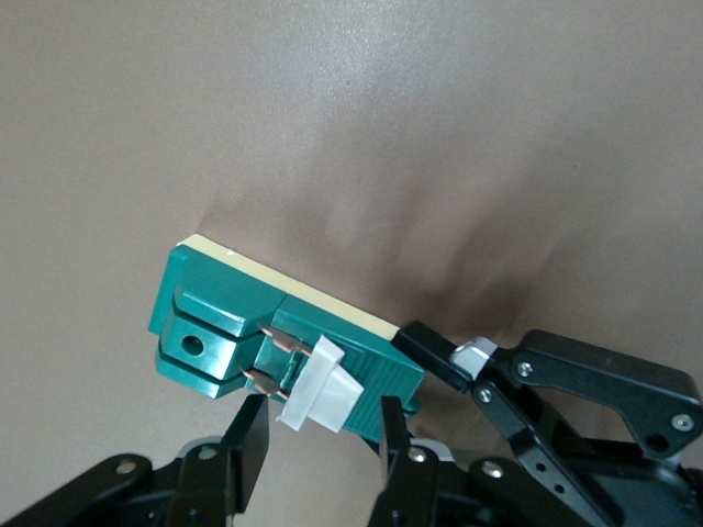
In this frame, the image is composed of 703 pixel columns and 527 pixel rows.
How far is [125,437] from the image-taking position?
0.244m

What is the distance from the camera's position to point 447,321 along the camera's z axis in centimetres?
19.6

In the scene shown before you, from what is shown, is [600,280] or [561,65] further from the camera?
[600,280]

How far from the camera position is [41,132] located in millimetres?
192

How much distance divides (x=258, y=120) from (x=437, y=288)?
0.349 feet

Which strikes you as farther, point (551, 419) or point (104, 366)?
point (104, 366)

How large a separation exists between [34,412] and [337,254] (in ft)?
0.686

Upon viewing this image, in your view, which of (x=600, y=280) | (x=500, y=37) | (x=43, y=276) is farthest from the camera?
(x=43, y=276)

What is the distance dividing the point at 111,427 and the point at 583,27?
30.1 centimetres

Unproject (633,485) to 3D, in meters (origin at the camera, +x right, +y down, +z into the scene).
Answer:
(0.095, 0.075, 0.144)

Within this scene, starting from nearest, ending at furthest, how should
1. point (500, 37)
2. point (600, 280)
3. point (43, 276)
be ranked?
point (500, 37) → point (600, 280) → point (43, 276)

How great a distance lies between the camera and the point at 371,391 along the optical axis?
0.590 ft

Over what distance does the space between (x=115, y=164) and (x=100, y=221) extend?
0.030m

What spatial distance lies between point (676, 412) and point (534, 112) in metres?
0.115

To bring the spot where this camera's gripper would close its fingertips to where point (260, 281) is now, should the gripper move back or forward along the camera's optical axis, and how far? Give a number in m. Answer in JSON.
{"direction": "forward", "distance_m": 0.019}

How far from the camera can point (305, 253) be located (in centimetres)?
19.4

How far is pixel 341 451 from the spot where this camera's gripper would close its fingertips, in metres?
0.075

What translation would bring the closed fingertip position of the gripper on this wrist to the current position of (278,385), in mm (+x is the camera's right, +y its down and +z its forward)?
(-21, -9, 16)

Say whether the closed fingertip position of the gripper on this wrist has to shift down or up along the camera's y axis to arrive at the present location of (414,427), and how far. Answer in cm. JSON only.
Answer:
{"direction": "down", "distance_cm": 2.3}

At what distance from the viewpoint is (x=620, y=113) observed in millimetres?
160

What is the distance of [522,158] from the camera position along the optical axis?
16.9 cm

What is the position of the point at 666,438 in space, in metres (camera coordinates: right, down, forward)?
(0.103, 0.057, 0.139)

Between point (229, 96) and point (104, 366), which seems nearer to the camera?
point (229, 96)

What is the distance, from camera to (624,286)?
7.09 inches

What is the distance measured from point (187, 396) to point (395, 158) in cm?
16.6

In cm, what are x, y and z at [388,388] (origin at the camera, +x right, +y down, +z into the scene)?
(1.4, 5.2, 17.9)

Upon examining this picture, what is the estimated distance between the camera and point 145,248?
20.4 centimetres
